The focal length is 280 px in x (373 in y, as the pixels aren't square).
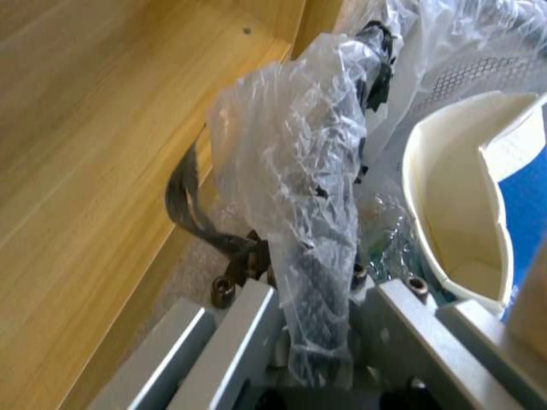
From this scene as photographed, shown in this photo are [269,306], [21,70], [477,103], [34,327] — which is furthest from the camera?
[21,70]

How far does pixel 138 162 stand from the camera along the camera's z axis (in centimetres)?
32.1

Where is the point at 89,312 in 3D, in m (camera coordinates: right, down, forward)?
(-0.170, 0.074, 0.257)

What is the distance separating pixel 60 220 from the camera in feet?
0.917

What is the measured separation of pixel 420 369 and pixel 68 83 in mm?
422

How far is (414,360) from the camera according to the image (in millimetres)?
78

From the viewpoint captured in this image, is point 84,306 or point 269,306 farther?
point 84,306

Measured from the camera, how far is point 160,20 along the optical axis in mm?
414

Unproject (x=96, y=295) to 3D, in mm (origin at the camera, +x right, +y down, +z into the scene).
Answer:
(-169, 64, 263)

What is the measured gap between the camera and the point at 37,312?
0.810ft

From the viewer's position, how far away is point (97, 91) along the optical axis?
34.4cm

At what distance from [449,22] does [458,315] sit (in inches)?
4.77

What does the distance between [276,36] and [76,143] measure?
1.021 ft

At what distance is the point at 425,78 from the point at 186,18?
38.2 cm

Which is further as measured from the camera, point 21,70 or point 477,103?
point 21,70

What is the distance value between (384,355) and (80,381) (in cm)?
27.1

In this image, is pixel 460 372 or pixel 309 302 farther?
pixel 309 302

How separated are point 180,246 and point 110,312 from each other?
10.2cm

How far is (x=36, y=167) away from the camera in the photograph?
0.294 metres

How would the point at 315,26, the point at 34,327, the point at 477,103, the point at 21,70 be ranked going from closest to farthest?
the point at 477,103, the point at 34,327, the point at 21,70, the point at 315,26

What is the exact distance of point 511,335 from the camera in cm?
7.3

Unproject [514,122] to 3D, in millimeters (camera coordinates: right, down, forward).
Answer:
(147, -38, 167)

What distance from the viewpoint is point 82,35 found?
1.218 ft
